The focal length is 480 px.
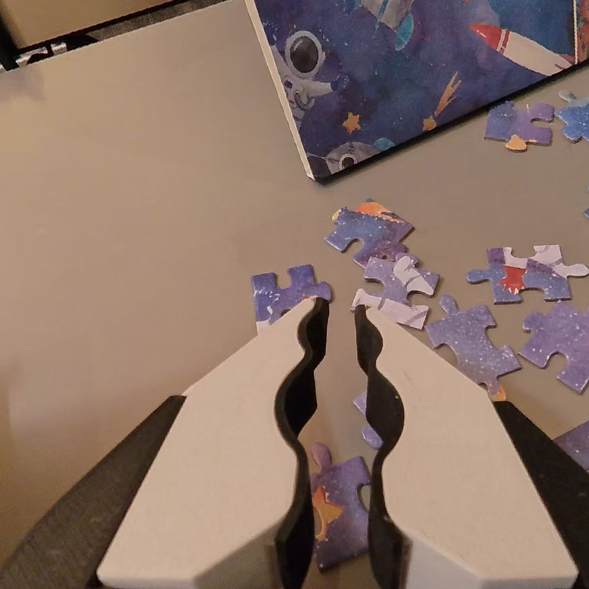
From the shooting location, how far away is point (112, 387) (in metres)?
0.203

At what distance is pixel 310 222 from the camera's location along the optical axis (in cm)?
23.2

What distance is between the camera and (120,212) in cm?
25.4

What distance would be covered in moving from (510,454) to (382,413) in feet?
0.104

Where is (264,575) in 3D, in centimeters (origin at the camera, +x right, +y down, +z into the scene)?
(-0.4, 4.0, 6.5)

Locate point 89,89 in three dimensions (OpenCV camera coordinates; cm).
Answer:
(-11.3, -11.2, 30.8)

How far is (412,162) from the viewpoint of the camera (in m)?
0.241

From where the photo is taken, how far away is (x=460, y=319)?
19.1cm

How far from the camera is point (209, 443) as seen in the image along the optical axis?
0.278 feet

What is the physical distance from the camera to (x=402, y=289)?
202 millimetres

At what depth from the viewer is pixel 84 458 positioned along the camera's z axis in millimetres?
189

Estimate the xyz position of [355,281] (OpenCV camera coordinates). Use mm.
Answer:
(28, -4, 211)

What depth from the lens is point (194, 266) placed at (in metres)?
0.229
